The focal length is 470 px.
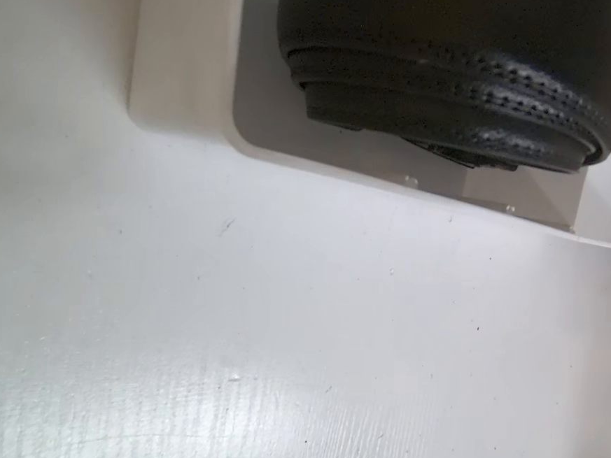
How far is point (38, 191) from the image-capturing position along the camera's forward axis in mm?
170

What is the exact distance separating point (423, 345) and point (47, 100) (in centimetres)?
21.3

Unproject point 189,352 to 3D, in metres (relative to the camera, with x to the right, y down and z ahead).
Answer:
(-0.044, 0.048, 0.202)

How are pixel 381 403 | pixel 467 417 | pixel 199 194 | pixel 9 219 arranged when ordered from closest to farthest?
pixel 9 219 → pixel 199 194 → pixel 381 403 → pixel 467 417

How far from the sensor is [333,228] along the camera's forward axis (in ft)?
0.756

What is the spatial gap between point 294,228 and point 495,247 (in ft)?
0.527

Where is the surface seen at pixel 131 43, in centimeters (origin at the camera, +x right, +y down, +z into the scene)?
(-5.3, -5.6, 17.7)

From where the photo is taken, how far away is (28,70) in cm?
16.4

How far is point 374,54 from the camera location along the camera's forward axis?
0.121 meters

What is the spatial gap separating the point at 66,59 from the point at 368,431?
21.4 centimetres

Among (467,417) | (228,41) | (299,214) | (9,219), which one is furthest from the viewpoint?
(467,417)

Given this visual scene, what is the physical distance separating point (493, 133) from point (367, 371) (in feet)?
0.554

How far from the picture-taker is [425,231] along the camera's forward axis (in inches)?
10.44

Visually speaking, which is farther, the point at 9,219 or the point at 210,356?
the point at 210,356

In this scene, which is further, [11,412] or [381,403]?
[381,403]

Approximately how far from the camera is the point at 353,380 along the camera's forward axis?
0.252m

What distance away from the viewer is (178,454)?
0.205 metres

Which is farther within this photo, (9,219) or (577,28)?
(9,219)

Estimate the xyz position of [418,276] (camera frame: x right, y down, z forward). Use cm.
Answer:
(6.8, 2.6, 26.9)

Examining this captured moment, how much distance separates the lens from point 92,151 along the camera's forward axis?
6.91 inches

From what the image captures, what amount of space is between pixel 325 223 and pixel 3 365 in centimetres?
12.5

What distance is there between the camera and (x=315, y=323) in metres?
0.233

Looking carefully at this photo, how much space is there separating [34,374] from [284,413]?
103 mm
